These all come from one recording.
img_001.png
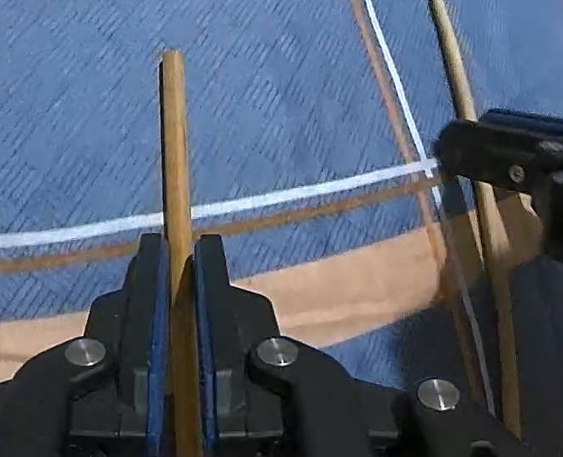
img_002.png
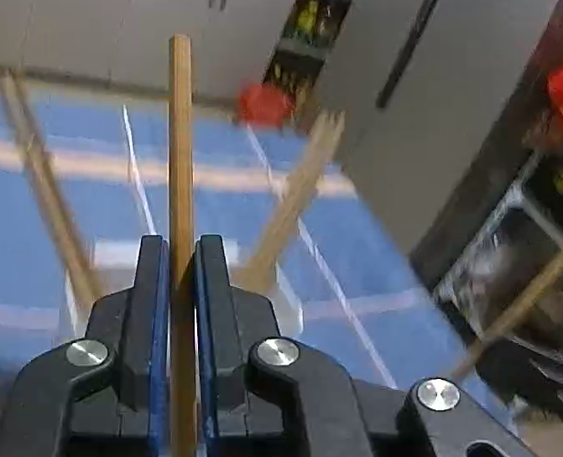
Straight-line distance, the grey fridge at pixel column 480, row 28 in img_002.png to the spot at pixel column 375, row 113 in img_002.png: 22 inches.
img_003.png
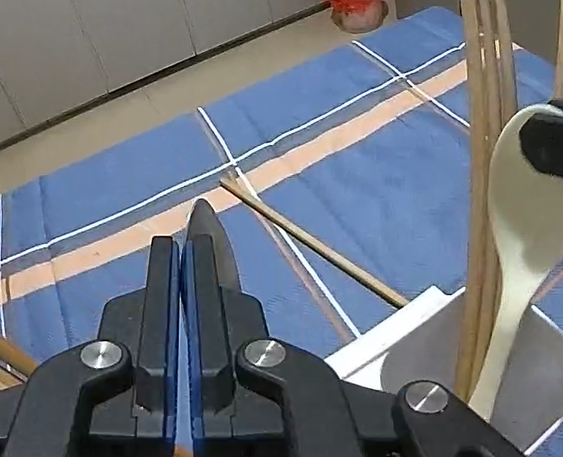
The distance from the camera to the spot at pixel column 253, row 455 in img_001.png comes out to 3 inches.
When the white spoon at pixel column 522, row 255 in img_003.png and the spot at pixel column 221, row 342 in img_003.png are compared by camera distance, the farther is the white spoon at pixel column 522, row 255 in img_003.png.
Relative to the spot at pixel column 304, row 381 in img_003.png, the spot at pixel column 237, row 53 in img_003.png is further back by 81 inches.
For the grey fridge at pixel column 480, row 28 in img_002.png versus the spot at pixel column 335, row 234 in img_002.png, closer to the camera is the spot at pixel column 335, row 234 in img_002.png.
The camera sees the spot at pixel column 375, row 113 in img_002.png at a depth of 75 inches.
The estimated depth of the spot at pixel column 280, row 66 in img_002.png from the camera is 104 inches.
